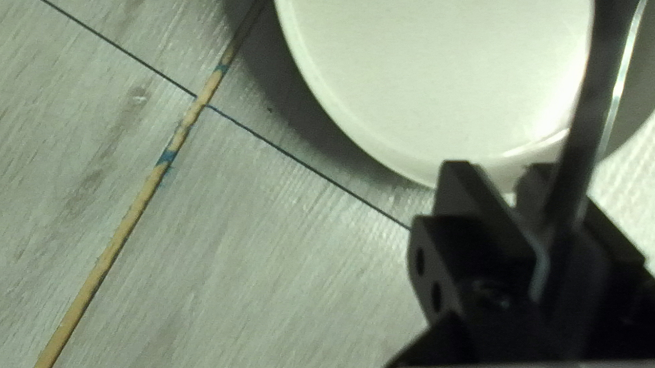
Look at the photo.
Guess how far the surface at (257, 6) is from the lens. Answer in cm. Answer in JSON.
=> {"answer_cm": 36.4}
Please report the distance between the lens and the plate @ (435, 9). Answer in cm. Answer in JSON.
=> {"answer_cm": 39.3}
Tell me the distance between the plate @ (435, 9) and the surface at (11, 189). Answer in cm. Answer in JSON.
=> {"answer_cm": 24.2}
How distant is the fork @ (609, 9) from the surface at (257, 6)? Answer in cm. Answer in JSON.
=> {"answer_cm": 25.1}
